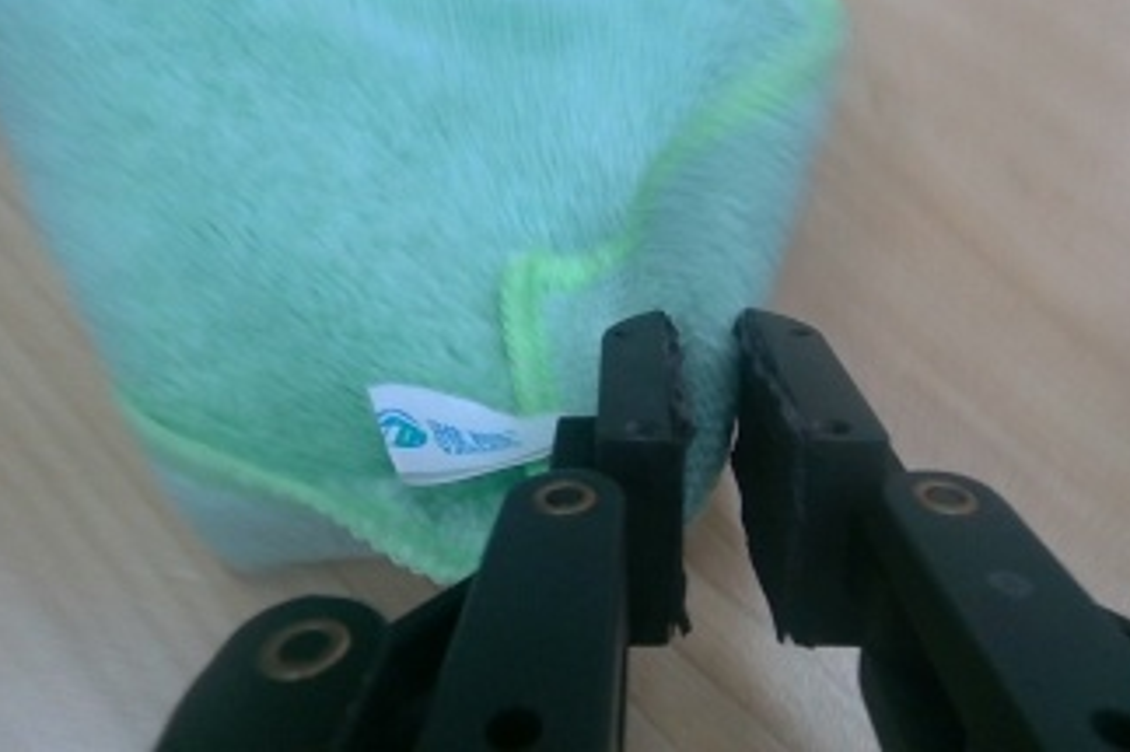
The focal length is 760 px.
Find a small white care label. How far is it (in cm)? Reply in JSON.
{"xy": [453, 438], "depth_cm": 11.2}
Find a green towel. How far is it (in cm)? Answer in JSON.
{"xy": [411, 141], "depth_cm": 15.2}
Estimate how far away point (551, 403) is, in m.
0.114
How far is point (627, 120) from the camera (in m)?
0.153
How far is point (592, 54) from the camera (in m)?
0.163
